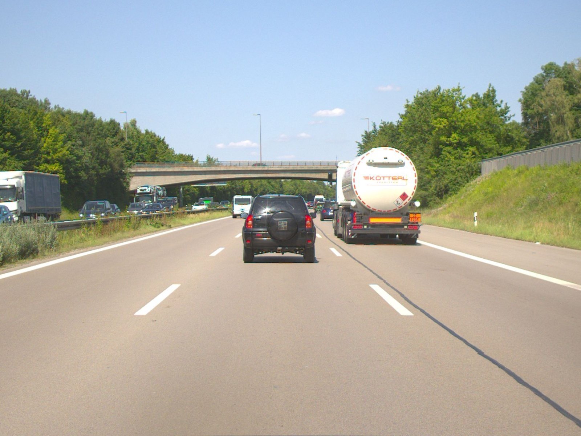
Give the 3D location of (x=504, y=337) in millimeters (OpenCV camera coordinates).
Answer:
(2416, 1335, 14044)

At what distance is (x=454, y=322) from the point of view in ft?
51.8

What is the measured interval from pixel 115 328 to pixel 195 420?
6392 mm

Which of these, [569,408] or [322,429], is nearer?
[322,429]

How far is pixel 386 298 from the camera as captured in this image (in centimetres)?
1939

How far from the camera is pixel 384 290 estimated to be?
20.9m

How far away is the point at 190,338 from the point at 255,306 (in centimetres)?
419

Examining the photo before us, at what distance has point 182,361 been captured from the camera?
1175 centimetres

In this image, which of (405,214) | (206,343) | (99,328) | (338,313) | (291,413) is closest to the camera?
(291,413)

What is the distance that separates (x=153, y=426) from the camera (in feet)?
27.2

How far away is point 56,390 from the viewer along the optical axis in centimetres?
993

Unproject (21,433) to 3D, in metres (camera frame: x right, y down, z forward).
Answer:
(-1.75, 1.39, 8.09)

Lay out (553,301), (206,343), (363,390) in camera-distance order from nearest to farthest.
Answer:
(363,390) → (206,343) → (553,301)

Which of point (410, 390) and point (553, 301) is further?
point (553, 301)

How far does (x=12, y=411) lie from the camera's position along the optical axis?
8.86m

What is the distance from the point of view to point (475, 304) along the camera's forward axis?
18387mm

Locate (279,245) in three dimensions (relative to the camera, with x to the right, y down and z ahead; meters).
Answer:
(-0.26, 0.64, 28.71)

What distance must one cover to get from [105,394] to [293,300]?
9.41 meters

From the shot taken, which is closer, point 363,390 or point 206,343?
point 363,390

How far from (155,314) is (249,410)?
764 centimetres

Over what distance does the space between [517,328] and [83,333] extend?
5187 mm

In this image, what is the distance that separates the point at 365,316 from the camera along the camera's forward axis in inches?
647

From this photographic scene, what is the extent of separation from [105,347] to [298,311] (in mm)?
4788
